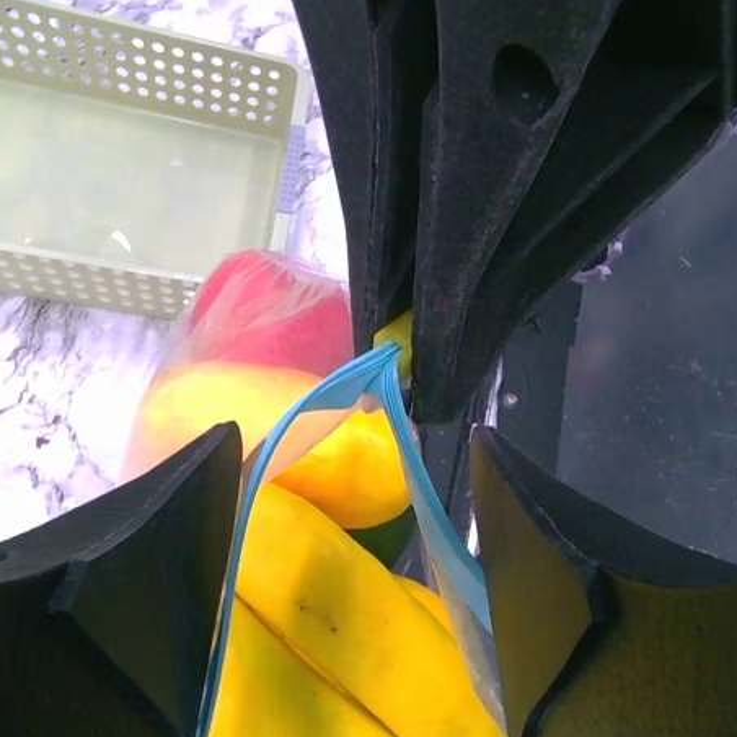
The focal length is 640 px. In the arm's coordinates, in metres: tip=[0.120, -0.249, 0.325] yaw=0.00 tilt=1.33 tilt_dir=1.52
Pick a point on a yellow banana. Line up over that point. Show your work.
Yellow banana: at (318, 591)
Where the gripper would land: (354, 439)
Gap right in the image ≈ 0.002 m
Gap up in the image ≈ -0.027 m
Image right, in the arm's axes = (cos(yaw), sin(yaw)) = (cos(0.00), sin(0.00)) = (1.000, 0.000)
Image up, in the arm's axes = (-sin(yaw), cos(yaw)) = (0.000, 1.000)
Move = gap right × image right + gap up × image up = 0.002 × (1.000, 0.000) + (-0.027) × (0.000, 1.000) = (0.002, -0.027) m
New position = tip + move = (0.120, -0.249) + (0.002, -0.027) = (0.122, -0.276) m
Distance to move = √(0.002² + (-0.027)²) = 0.027 m
Already lined up (within 0.02 m)? 0.027 ≥ 0.02, so no
